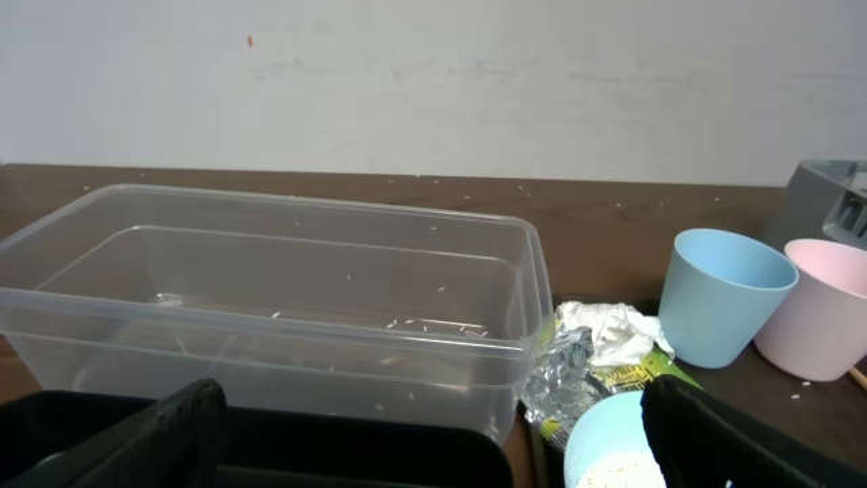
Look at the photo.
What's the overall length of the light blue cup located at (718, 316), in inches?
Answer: 3.9
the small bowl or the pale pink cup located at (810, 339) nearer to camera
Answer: small bowl
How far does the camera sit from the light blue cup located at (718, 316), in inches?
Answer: 11.3
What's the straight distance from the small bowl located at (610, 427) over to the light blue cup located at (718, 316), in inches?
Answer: 4.7
